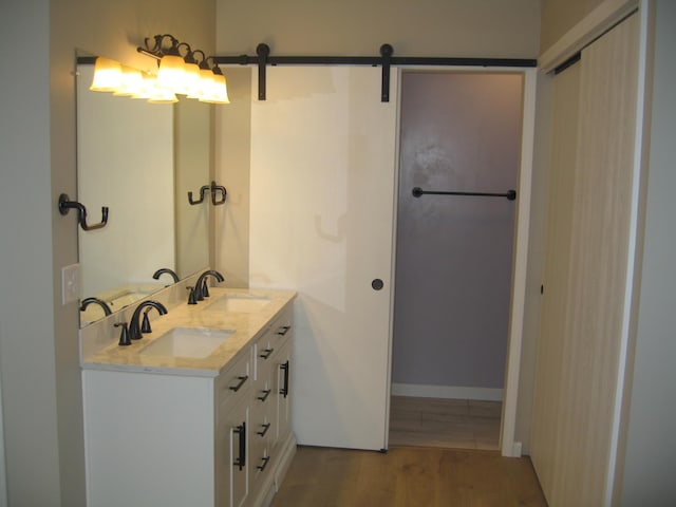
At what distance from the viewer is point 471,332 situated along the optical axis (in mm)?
4539

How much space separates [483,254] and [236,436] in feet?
8.19

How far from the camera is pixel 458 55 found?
3.42m

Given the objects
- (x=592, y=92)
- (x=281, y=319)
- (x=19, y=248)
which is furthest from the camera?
(x=281, y=319)

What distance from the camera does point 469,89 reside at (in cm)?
436

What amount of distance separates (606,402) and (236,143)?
88.0 inches

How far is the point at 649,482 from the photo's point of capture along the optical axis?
1976mm

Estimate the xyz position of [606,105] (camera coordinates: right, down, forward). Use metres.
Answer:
(0.96, -0.53, 2.36)

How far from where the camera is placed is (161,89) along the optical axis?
2760 millimetres

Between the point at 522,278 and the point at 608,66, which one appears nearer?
the point at 608,66

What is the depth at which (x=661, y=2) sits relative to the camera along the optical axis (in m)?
1.89

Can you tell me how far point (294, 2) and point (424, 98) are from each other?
1255mm

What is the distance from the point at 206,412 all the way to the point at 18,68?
1.23 meters

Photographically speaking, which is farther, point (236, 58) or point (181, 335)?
point (236, 58)

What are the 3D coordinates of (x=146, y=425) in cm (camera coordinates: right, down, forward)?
(-65, 58, 226)

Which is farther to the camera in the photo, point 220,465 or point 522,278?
point 522,278

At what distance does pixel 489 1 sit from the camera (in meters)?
3.39

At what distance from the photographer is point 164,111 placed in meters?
2.95

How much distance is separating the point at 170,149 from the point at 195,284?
68cm

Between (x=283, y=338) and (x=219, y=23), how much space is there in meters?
1.69

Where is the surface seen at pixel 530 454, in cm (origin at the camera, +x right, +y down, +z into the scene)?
(105, 109, 360)

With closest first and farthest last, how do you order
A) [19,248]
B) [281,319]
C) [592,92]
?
1. [19,248]
2. [592,92]
3. [281,319]

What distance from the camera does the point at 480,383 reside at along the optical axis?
458 centimetres
